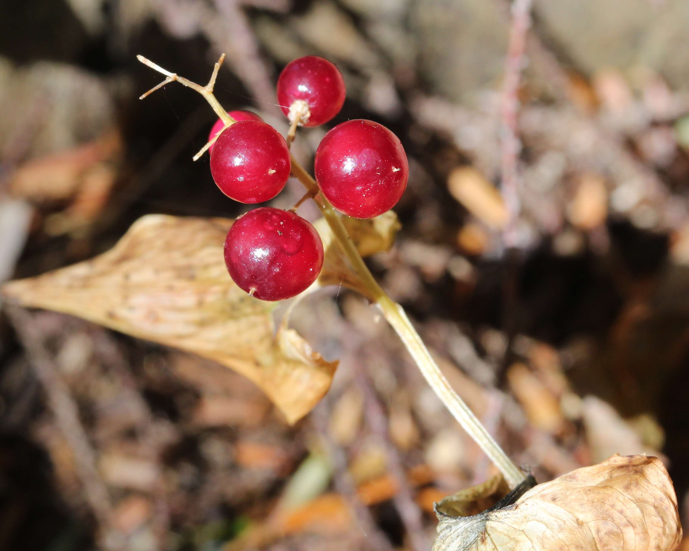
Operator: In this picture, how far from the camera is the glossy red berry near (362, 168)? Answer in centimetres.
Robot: The camera is 5.4 cm from the glossy red berry near (362, 168).
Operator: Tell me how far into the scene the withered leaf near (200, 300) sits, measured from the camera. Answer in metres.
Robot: About 0.070 m from the camera.
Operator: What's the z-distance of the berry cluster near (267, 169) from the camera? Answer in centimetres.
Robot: I'd say 5.3 cm.
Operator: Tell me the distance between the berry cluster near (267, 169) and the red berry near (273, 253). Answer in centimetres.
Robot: Close to 0.5 cm.
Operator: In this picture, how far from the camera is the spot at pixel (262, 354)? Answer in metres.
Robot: 0.070 m from the camera.
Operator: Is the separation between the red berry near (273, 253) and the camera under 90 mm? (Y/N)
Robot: Y
